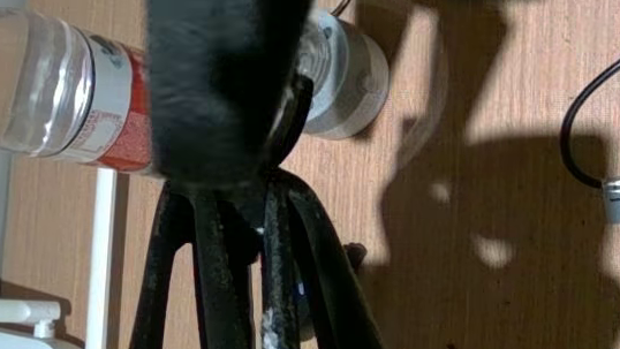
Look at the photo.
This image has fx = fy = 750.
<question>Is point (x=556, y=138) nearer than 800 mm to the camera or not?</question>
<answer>Yes.</answer>
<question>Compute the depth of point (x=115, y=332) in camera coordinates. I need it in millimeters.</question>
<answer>474 mm.</answer>
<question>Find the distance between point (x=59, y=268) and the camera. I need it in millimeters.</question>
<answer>509 mm.</answer>
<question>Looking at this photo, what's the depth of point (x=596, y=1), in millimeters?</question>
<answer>346 mm.</answer>
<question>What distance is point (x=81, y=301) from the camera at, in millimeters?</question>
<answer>494 mm.</answer>
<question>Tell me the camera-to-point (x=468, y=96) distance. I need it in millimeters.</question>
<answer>370 mm.</answer>
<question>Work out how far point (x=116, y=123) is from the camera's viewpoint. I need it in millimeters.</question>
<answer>346 mm.</answer>
